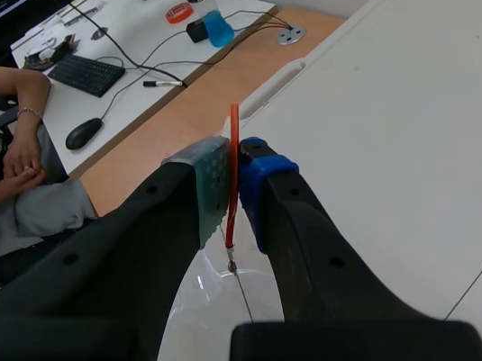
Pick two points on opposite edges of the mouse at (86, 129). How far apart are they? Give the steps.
True size: about 10.4 cm
Opposite edges: (68, 148), (98, 118)
Size in the image = sqrt((98 - 68)^2 + (148 - 118)^2) = 42 px
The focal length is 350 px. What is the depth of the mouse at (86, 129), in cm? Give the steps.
Distance = focal length * true size / size in the image = 350 * 10.4 / 42 = 86.7 cm
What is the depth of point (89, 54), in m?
1.231
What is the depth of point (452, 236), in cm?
24.6
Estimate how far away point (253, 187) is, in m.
0.106
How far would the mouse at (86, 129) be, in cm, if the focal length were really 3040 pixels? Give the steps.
Distance = focal length * true size / size in the image = 3040 * 10.4 / 42 = 752.8 cm
